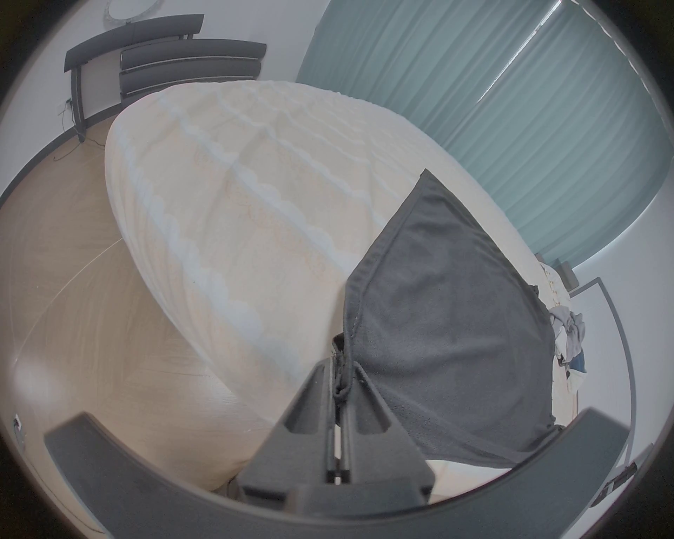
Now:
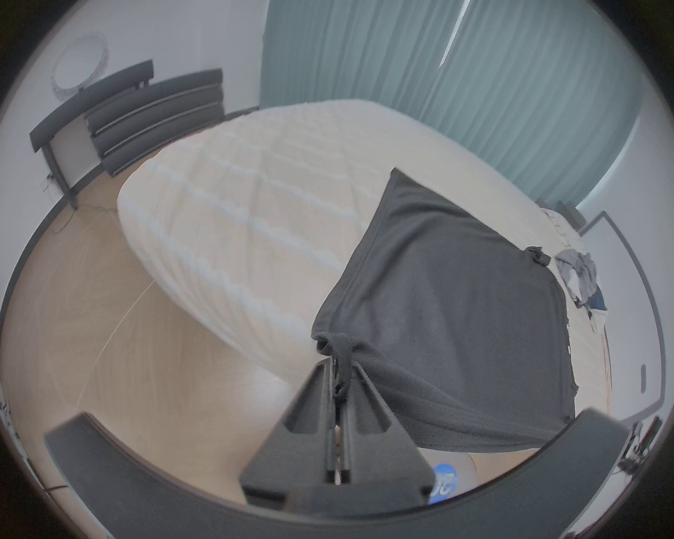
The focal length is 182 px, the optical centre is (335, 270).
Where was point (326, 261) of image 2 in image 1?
[319, 242]
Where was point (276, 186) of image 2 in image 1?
[282, 144]
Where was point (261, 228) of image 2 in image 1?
[245, 179]
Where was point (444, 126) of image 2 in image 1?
[466, 160]
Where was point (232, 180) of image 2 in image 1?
[234, 126]
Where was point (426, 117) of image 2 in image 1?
[450, 147]
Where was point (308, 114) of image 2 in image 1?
[338, 102]
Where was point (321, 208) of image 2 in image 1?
[328, 180]
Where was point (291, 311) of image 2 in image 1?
[247, 298]
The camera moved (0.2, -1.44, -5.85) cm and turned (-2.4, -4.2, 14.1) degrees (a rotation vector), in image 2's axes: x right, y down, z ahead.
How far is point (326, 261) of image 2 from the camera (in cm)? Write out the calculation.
In image 1: (319, 242)
Lens distortion: small
With the camera's turn undone = (319, 242) rotated by (2.4, 4.2, -14.1) degrees = (325, 238)
Parallax in y = 238 - 261 = -23 px
Pixels from centre = 238 - 270 = -32 px
Depth = (focal length · move down - pixels from centre · move ahead) / parallax = (182 · (-1.44) - (-32) · (-5.85)) / (-23) = (-262.08 - 187.2) / (-23) = -449.28 / (-23) = 19.5 cm
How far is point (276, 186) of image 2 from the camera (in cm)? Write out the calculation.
In image 1: (282, 144)
Lens distortion: too large to triangulate
Estimated depth ≈ 23.2 cm
